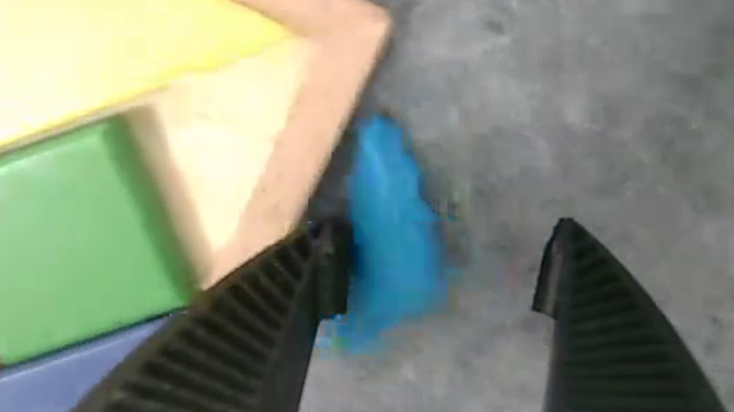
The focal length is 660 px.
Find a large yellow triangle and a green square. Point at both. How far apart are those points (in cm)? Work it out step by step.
Large yellow triangle: at (45, 28), depth ~ 10.8 cm
Green square: at (51, 233), depth ~ 11.5 cm
Gap across the image ~ 3.5 cm
Depth gap = 11.5 - 10.8 = 0.7 cm
Distance = sqrt(gap across the image**2 + depth gap**2) = sqrt(3.5**2 + 0.7**2) = 3.6 cm
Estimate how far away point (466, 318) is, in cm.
13.1
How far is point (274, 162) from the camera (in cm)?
11.8
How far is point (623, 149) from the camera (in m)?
0.125
